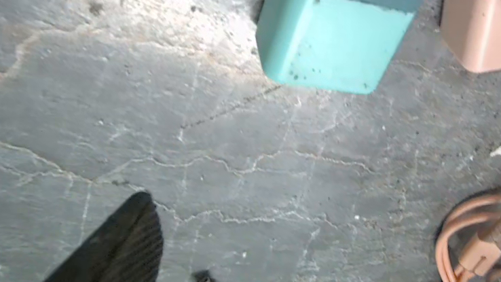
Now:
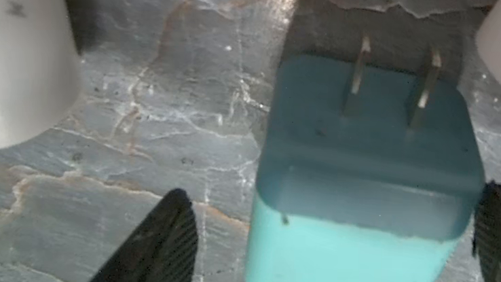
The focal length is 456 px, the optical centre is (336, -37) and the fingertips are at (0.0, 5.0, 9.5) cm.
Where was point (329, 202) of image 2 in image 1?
out of view
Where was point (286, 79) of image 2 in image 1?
out of view
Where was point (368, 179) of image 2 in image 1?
out of view
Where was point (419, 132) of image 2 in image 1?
out of view
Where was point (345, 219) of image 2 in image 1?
out of view
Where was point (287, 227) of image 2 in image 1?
[317, 6]
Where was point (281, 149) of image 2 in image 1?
out of view
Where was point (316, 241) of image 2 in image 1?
[332, 17]
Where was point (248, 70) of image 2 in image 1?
out of view
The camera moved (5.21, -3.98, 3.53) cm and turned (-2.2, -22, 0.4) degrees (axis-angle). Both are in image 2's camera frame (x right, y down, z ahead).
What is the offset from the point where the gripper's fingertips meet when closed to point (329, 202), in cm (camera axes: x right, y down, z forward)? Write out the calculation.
In image 1: out of view, so can't triangulate
Estimated depth ≈ 8.1 cm
Right of the camera ≈ -0.1 cm
Down from the camera ≈ 4.0 cm
From the fingertips = (right, down, depth) - fingertips = (-0.1, 4.0, 8.1) - (0.0, 5.0, 9.5) = (-0.1, -1.0, -1.4) cm
If I closed now, would that point be between the fingertips? maybe
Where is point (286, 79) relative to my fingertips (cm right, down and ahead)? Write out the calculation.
In image 1: out of view, so can't triangulate
Estimated depth ≈ 9.5 cm
Right of the camera ≈ -1.0 cm
Down from the camera ≈ 2.2 cm
From the fingertips = (right, down, depth) - fingertips = (-1.0, 2.2, 9.5) - (0.0, 5.0, 9.5) = (-1.0, -2.8, 0.0) cm
If I closed now, would that point be between the fingertips? no
